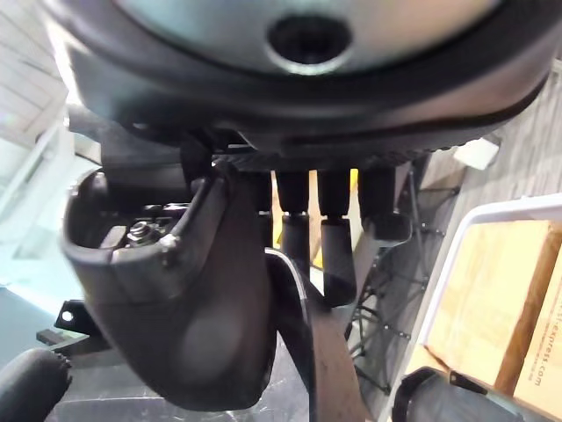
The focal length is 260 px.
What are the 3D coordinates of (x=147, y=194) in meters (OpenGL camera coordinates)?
(-0.033, 0.005, -0.064)

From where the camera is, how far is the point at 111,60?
0.144 ft

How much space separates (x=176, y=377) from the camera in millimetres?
62

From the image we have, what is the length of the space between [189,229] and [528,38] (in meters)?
0.067

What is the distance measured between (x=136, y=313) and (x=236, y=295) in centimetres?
2.1

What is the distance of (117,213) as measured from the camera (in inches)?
2.59

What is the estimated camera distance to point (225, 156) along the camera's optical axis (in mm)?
78

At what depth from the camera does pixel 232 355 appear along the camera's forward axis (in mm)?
65

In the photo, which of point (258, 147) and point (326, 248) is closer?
point (258, 147)

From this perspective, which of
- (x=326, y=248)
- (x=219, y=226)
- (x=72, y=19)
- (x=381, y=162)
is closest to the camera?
(x=72, y=19)

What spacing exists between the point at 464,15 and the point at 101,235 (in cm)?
8.3

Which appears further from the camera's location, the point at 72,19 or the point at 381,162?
the point at 381,162

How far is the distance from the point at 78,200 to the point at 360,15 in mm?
69

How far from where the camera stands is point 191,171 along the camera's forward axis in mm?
63

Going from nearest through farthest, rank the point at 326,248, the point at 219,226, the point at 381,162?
the point at 219,226
the point at 381,162
the point at 326,248

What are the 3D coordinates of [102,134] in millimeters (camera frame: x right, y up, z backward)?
(-41, 18, -59)

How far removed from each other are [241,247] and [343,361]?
0.160ft

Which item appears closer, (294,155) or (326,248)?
(294,155)

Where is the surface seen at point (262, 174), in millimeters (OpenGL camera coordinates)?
(-10, 19, -118)

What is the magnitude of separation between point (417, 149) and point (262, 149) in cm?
4.0

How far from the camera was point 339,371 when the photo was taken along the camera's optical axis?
77mm

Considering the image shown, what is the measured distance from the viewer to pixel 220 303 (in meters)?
0.061

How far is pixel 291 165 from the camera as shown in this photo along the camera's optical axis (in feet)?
0.301
